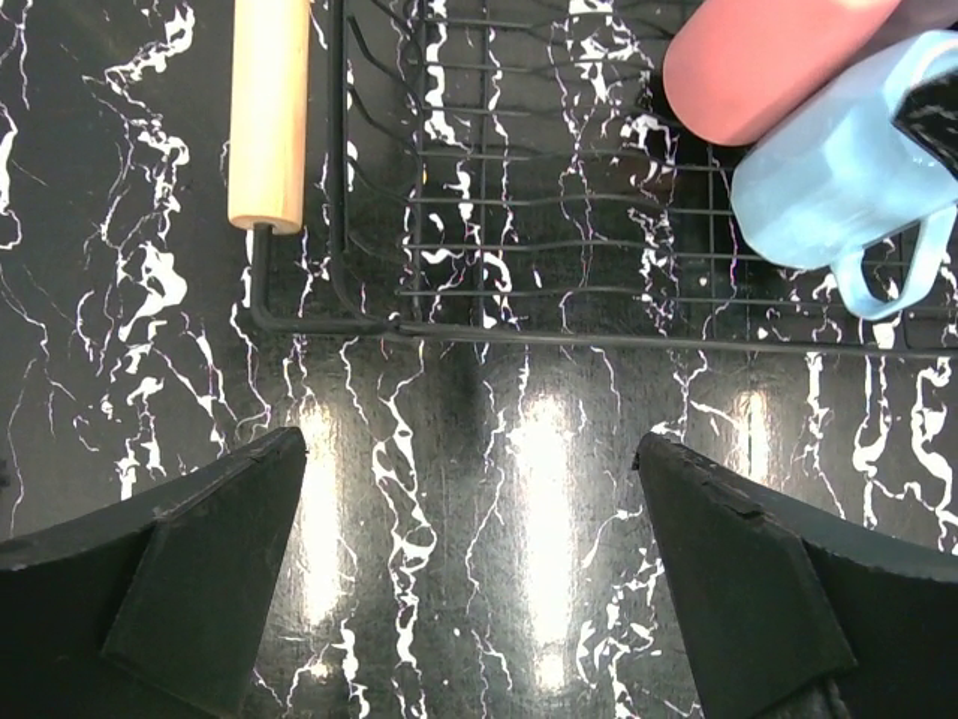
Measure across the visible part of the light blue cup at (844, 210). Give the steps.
Physical size ≈ 11.2 cm
Edges: (844, 72), (844, 303)
Size in the image = 303 − 72 = 231 px
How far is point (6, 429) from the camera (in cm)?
33.0
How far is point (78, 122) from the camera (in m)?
0.337
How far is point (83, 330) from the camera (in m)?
0.334
